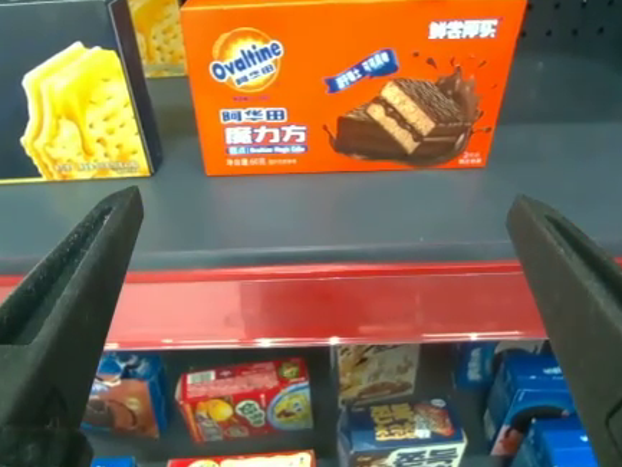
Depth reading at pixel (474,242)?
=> The image puts pixel (474,242) at a depth of 232mm.
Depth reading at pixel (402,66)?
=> The image puts pixel (402,66) at a depth of 247mm.
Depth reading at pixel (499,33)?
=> The image puts pixel (499,33) at a depth of 239mm.
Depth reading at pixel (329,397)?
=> The image puts pixel (329,397) at a depth of 601mm.
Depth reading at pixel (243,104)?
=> The image puts pixel (243,104) at a depth of 256mm.
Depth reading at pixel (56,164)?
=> The image puts pixel (56,164) at a depth of 276mm.
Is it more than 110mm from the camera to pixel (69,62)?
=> yep
